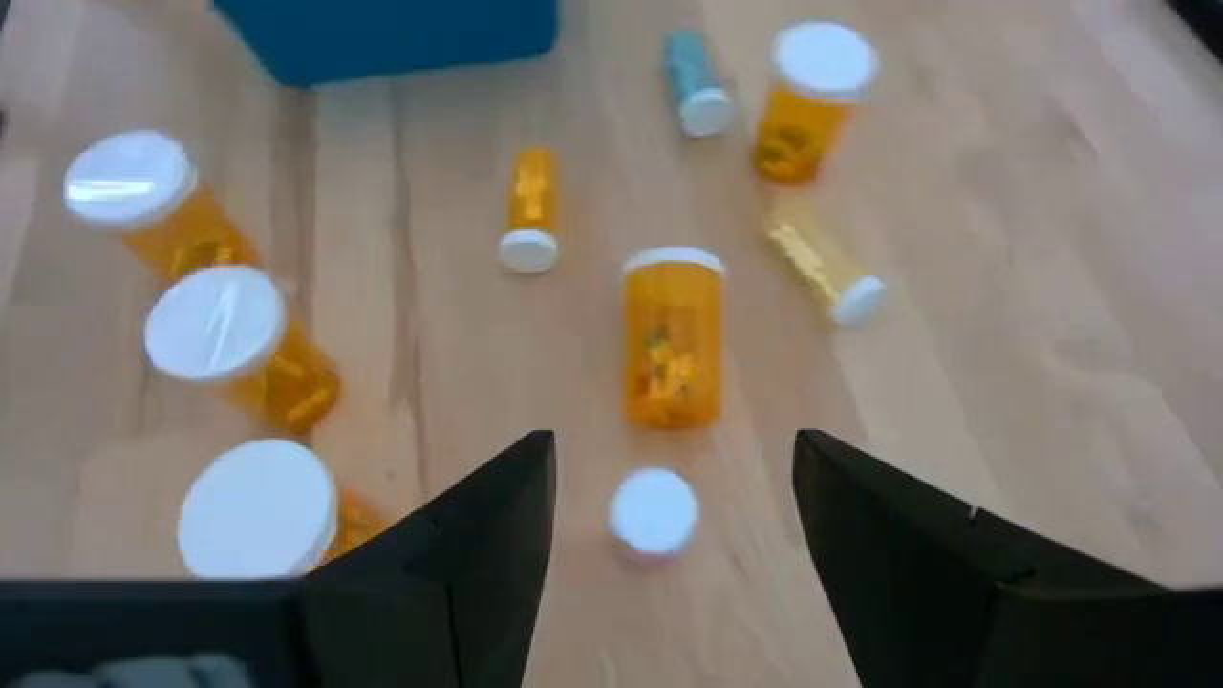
The small upright white-capped bottle located at (654,515): how wide? Spell it out.
Three centimetres.
To grasp the toppled bottle located at (669,335), what opening width is needed? Spell it out.
Four centimetres.
Longest side of the toppled bottle located at (669,335) — how long? Spell it out.
Seven centimetres.
Find the distance between the toppled bottle located at (669,335) and the small upright white-capped bottle located at (654,515). Spell it out.
Nine centimetres.
